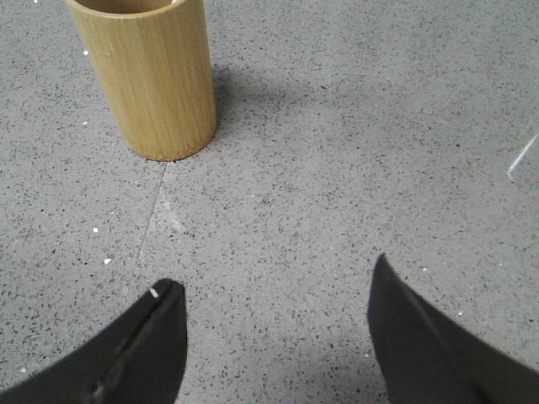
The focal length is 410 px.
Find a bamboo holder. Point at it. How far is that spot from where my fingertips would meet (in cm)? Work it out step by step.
Where the fingertips would meet: pixel (277, 306), depth ≈ 11.7 cm
Bamboo holder: pixel (146, 45), depth ≈ 24.6 cm
Ahead = object depth - fingertip depth = 24.6 - 11.7 = 12.9 cm
Right of the fingertips ≈ -7.4 cm
Down from the fingertips ≈ -11.8 cm
Straight-line distance = √(ahead² + right² + down²) = √(12.9² + (-7.4)² + (-11.8)²) = 19.0 cm
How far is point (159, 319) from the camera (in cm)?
9.2
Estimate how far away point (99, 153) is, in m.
0.342
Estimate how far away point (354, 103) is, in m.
0.374
